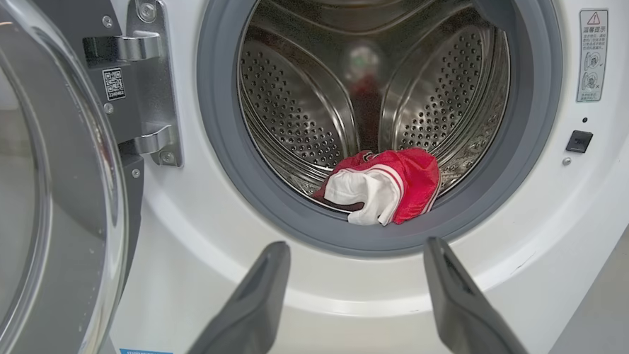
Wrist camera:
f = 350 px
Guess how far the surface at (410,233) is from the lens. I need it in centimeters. 38.0
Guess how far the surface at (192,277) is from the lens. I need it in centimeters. 38.9
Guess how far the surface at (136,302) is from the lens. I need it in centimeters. 40.6
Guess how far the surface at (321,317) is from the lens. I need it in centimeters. 41.3
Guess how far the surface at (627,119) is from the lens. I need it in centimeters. 29.0
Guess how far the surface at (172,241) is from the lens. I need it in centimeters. 36.9
